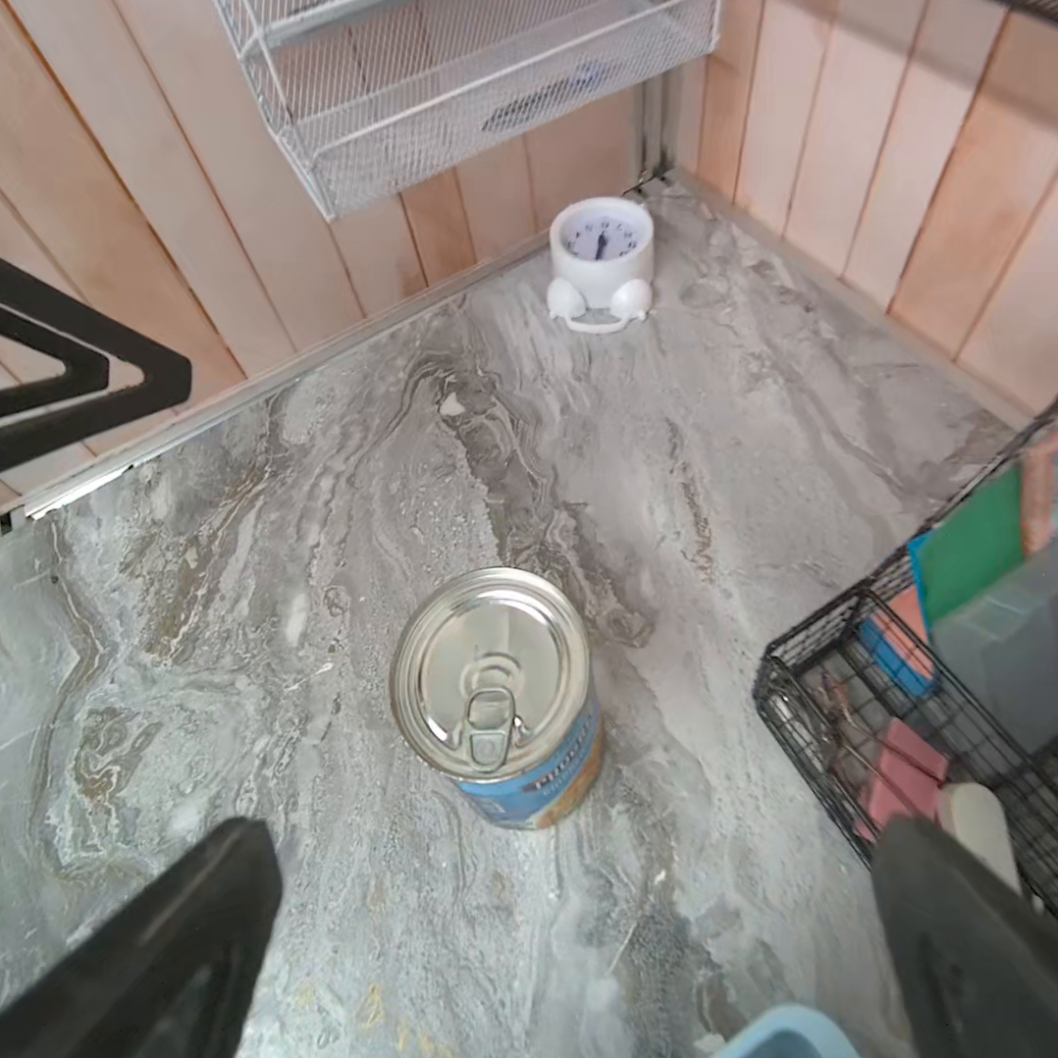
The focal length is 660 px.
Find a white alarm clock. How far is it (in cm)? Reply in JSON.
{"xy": [603, 228], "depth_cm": 56.1}
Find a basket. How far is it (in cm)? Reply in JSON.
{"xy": [433, 24], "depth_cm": 46.8}
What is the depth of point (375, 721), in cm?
38.3
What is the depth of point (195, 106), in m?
0.438
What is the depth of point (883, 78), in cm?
49.4
